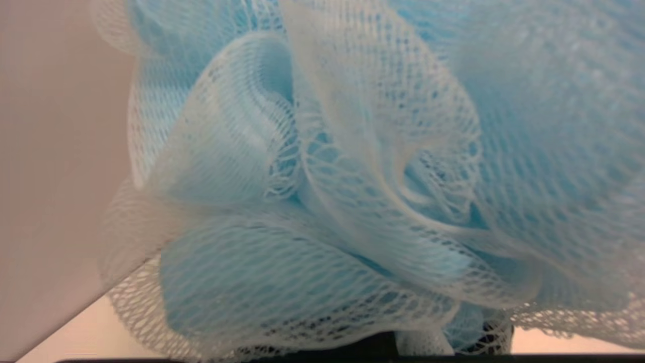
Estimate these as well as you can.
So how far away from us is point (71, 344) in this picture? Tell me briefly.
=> From where the picture was taken, point (71, 344) is about 0.303m away.
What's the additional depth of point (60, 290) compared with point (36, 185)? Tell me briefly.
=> Point (60, 290) is farther from the camera than point (36, 185) by 0.066m.
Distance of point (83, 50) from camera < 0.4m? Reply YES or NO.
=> YES
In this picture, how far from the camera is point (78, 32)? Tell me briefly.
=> Measured from the camera, point (78, 32) is 0.183m away.
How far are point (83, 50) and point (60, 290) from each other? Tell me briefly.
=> From point (83, 50) to point (60, 290) it is 0.215m.
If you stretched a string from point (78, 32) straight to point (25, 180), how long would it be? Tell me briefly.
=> Measured point to point, point (78, 32) and point (25, 180) are 0.104m apart.
